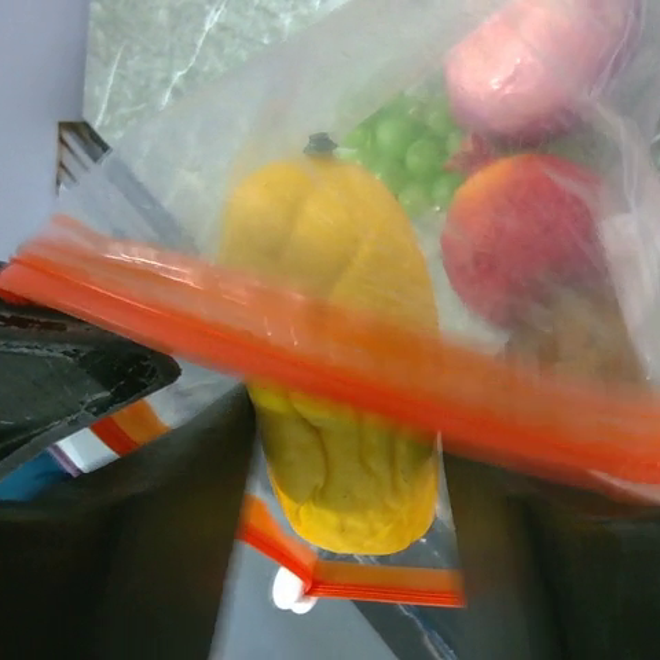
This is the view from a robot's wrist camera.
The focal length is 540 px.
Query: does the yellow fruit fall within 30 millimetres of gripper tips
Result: No.
